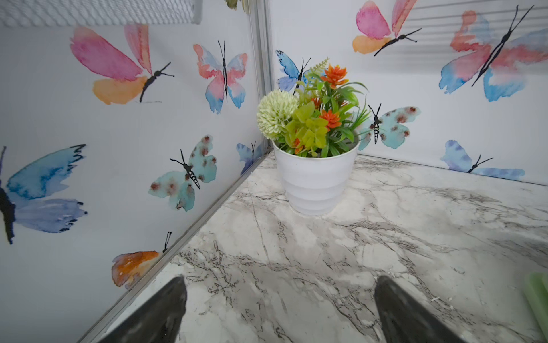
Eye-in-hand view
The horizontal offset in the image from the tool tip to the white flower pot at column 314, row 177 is 5.1 cm right.
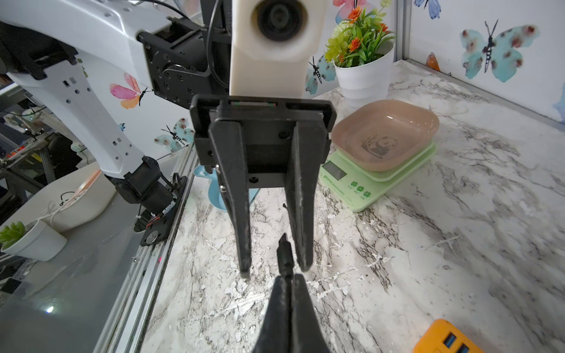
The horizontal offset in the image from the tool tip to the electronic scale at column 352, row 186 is 11.4 cm right.
